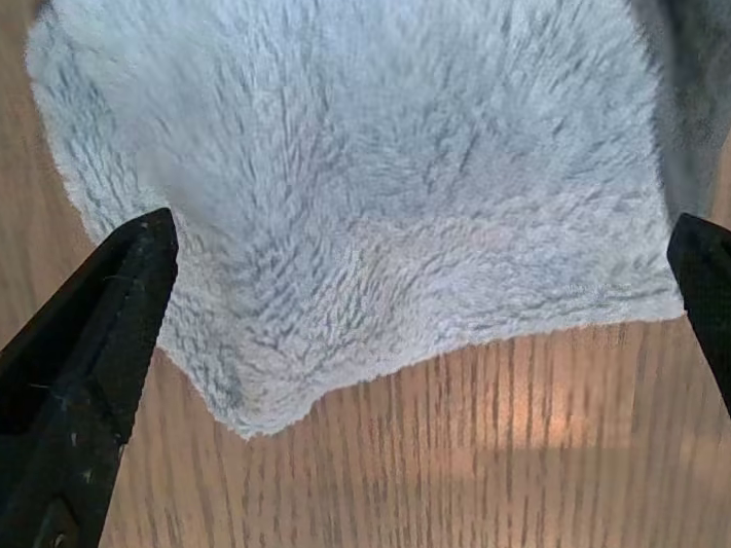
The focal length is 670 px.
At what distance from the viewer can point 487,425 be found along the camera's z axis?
18.9 centimetres

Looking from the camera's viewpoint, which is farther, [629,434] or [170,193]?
[629,434]

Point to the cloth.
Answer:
(369, 126)

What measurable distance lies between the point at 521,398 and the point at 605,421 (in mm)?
26

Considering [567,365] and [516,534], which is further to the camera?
[516,534]

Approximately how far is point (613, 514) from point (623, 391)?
0.044m

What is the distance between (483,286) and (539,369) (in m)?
0.036

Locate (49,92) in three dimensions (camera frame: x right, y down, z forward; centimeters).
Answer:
(-7.0, -4.0, 14.7)

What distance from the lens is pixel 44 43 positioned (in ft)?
0.474

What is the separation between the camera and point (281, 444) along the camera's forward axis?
0.190 m

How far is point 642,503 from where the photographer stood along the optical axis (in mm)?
201

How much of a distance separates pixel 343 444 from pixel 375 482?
0.053 ft

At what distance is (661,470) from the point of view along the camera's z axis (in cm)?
19.6

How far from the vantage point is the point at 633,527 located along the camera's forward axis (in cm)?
20.4

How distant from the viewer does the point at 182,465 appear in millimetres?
192

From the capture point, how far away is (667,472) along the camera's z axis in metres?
0.197

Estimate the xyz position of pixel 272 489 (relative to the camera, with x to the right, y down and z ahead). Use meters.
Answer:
(-0.027, 0.063, 0.196)

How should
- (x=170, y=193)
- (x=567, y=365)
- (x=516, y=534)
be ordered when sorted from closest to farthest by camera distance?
(x=170, y=193) → (x=567, y=365) → (x=516, y=534)
